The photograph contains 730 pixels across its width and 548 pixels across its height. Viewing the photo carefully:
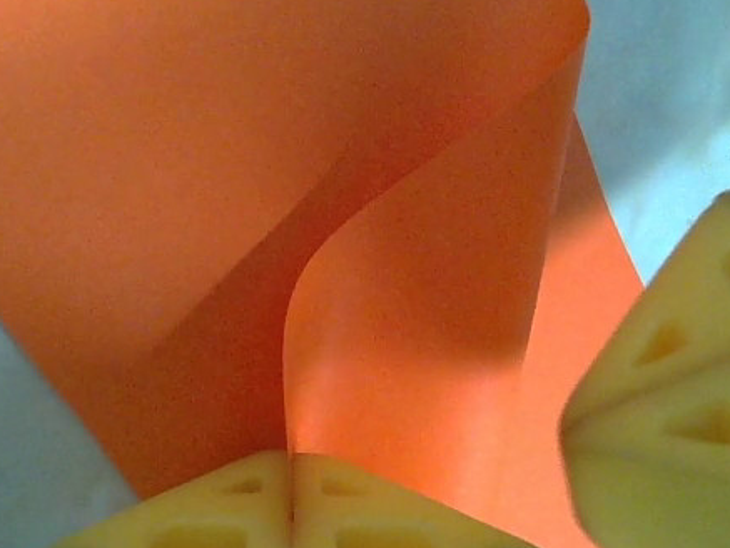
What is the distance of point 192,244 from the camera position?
83mm

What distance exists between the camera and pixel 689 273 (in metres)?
0.077

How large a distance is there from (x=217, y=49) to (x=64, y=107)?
2.1 cm

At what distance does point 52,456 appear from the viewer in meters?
0.076

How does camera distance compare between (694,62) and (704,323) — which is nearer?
(704,323)

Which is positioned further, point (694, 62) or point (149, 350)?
point (694, 62)

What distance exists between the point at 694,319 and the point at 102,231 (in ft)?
0.216

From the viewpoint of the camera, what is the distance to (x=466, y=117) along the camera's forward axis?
108 mm

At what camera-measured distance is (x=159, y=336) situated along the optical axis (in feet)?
0.270

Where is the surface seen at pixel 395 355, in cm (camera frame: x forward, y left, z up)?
(10.3, -0.4, -1.2)

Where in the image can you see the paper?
(182, 92)

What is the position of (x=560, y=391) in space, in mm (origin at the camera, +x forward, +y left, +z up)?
(130, -36, -22)

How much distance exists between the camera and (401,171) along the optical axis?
0.102 metres

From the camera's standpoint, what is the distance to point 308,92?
0.091 metres

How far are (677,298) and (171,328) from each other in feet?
0.194

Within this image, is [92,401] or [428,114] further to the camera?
[428,114]

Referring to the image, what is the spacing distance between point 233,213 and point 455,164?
0.126 ft

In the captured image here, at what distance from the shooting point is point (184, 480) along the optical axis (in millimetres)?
87
